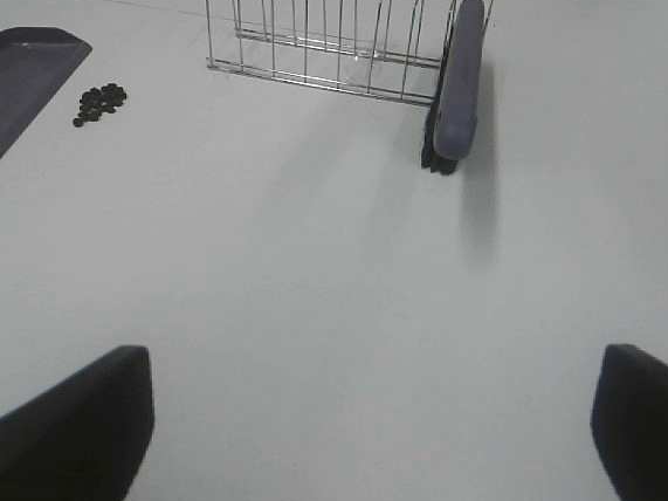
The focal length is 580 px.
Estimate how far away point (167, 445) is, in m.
0.362
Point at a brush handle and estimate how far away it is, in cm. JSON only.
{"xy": [459, 98], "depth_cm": 40.8}
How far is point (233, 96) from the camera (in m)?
0.627
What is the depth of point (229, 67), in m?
0.665
